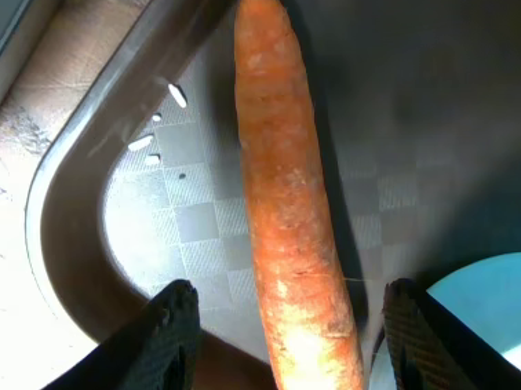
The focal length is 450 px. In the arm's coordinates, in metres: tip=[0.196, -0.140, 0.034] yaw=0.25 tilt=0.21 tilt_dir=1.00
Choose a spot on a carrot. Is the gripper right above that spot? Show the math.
Carrot: pixel (309, 328)
Going straight down, the gripper lands at: (270, 250)
Error right in the image ≈ 0.010 m
Error up in the image ≈ -0.023 m
Image right, in the arm's axes = (cos(yaw), sin(yaw)) = (cos(0.25), sin(0.25)) = (0.969, 0.247)
Image up, in the arm's axes = (-sin(yaw), cos(yaw)) = (-0.247, 0.969)
Move = error right × image right + error up × image up = 0.010 × (0.969, 0.247) + (-0.023) × (-0.247, 0.969) = (0.015, -0.020) m
New position = tip + move = (0.196, -0.140) + (0.015, -0.020) = (0.211, -0.160) m
Distance to move = √(0.015² + (-0.020)²) = 0.025 m
Lined up (within 0.02 m)? 0.025 ≥ 0.02, so no
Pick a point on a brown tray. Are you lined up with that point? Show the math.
Brown tray: pixel (512, 70)
Going straight down, the gripper lands at: (270, 250)
Error right in the image ≈ 0.075 m
Error up in the image ≈ 0.042 m
Image right, in the arm's axes = (cos(yaw), sin(yaw)) = (cos(0.25), sin(0.25)) = (0.969, 0.247)
Image up, in the arm's axes = (-sin(yaw), cos(yaw)) = (-0.247, 0.969)
Move = error right × image right + error up × image up = 0.075 × (0.969, 0.247) + 0.042 × (-0.247, 0.969) = (0.062, 0.059) m
New position = tip + move = (0.196, -0.140) + (0.062, 0.059) = (0.258, -0.081) m
Distance to move = √(0.062² + 0.059²) = 0.086 m
Lined up (within 0.02 m)? 0.086 ≥ 0.02, so no
